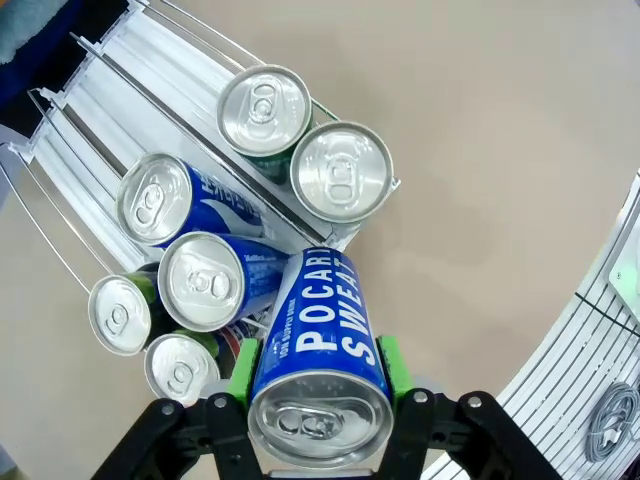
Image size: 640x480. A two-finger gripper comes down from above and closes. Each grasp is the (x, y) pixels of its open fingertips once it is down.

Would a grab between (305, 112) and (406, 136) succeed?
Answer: No

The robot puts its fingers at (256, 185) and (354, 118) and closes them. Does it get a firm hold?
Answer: Yes

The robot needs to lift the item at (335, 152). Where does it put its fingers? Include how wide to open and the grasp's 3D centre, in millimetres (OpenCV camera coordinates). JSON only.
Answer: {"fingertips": [[268, 194], [339, 111]], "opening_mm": 66, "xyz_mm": [-10, -54, 209]}

